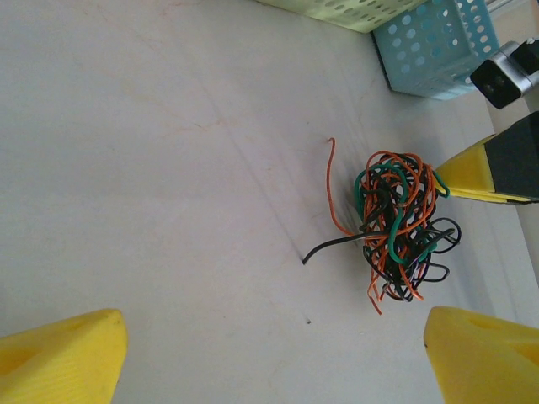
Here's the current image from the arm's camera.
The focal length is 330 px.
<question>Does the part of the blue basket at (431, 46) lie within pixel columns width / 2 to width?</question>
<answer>yes</answer>
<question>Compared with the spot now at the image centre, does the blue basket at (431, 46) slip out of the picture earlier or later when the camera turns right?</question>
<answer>later</answer>
